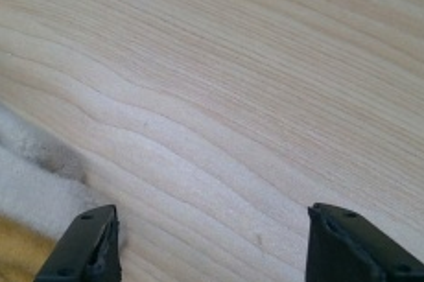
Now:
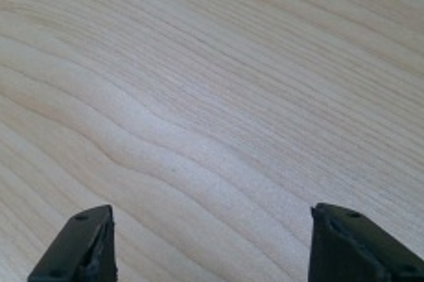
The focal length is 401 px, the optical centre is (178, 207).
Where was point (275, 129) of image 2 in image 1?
[231, 88]
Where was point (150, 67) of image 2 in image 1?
[122, 43]
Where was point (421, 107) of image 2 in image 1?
[348, 66]
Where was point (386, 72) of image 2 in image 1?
[319, 40]
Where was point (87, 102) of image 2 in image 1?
[69, 74]
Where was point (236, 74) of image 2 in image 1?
[196, 46]
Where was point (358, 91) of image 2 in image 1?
[297, 55]
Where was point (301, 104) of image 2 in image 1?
[251, 67]
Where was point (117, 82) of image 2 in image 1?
[94, 56]
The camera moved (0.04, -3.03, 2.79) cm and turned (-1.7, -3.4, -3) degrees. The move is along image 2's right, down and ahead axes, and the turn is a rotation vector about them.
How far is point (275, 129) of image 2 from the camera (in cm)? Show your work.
Match in image 1: (231, 88)
Lens distortion: small
Corrected for the turn = (231, 88) rotated by (1.7, 3.4, 3) degrees = (263, 77)
Disparity in y = 77 - 129 = -52 px
Pixels from centre = 77 - 207 = -130 px
Depth = (focal length * move down - pixels from centre * move ahead) / disparity = (401 * (-3.03) - (-130) * 2.79) / (-52) = (-1215.03 - (-362.7)) / (-52) = -852.33 / (-52) = 16.4 cm
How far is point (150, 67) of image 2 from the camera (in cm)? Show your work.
Match in image 1: (122, 43)
Lens distortion: small
Corrected for the turn = (122, 43) rotated by (1.7, 3.4, 3) degrees = (155, 28)
Disparity in y = 28 - 67 = -39 px
Pixels from centre = 28 - 207 = -179 px
Depth = (focal length * move down - pixels from centre * move ahead) / disparity = (401 * (-3.03) - (-179) * 2.79) / (-39) = (-1215.03 - (-499.41)) / (-39) = -715.62 / (-39) = 18.3 cm
